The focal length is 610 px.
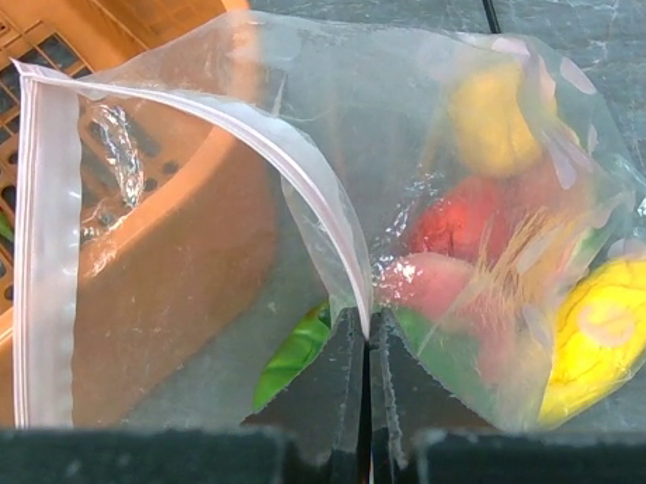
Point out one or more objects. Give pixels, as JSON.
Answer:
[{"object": "clear dotted zip-top bag", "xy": [513, 192]}]

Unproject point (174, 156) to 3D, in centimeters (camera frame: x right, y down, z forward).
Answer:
(-4.3, -2.5, 18.5)

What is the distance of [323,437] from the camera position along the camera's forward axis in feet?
0.243

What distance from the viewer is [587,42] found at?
406 mm

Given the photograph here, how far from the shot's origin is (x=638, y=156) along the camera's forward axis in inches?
14.47

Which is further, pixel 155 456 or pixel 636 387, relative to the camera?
pixel 636 387

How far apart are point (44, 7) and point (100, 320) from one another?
1.095 ft

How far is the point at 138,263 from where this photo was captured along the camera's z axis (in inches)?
7.53

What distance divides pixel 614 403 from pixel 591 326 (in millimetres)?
70

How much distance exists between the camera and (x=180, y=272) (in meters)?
0.215

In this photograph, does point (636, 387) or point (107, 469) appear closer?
point (107, 469)

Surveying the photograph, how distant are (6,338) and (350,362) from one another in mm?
117

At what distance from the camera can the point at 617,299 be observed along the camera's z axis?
0.274m

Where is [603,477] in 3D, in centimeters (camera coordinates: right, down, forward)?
(1.5, 1.3, 3.1)

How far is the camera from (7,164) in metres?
0.387

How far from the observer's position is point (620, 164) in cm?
36.4

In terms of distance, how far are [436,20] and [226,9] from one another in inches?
9.71

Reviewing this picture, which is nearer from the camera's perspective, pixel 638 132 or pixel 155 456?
pixel 155 456
